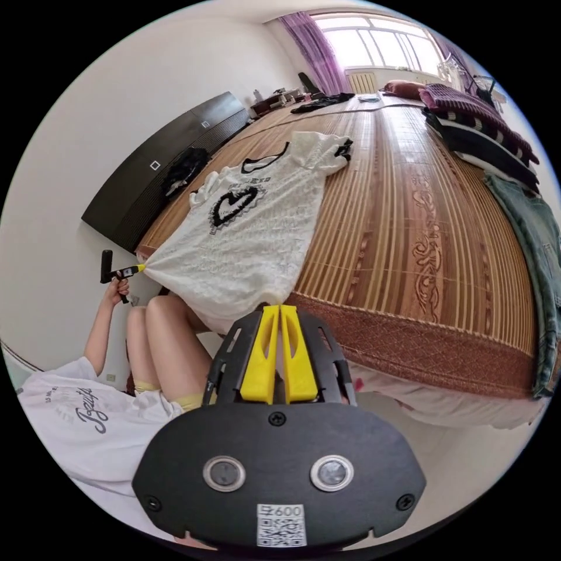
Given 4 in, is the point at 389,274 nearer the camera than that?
nope
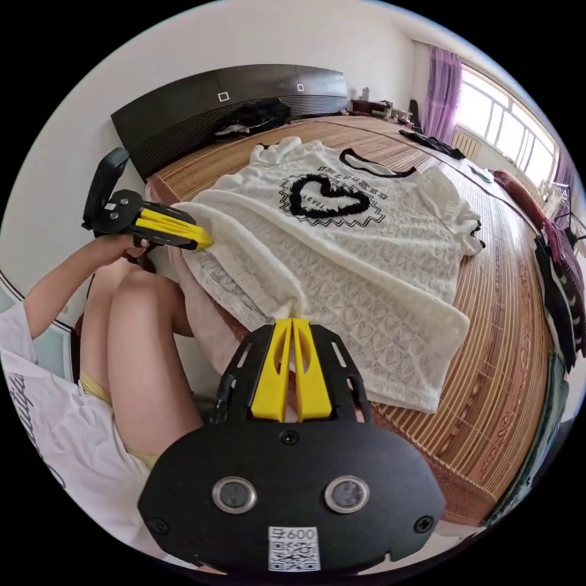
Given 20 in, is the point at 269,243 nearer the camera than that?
yep
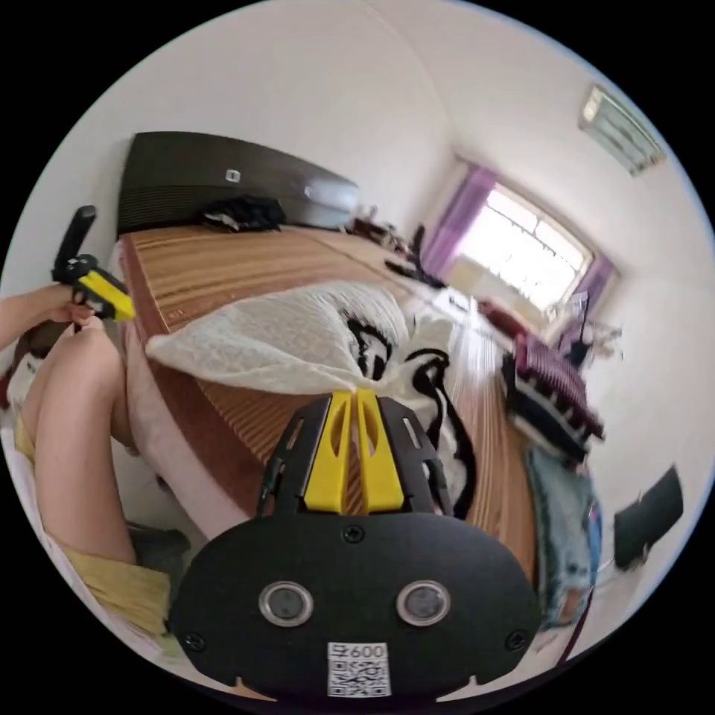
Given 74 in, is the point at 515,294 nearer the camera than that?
nope
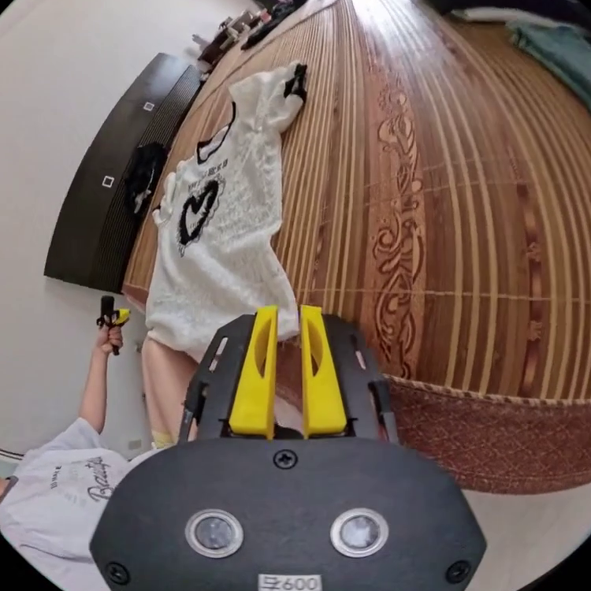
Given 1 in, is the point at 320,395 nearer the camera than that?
nope
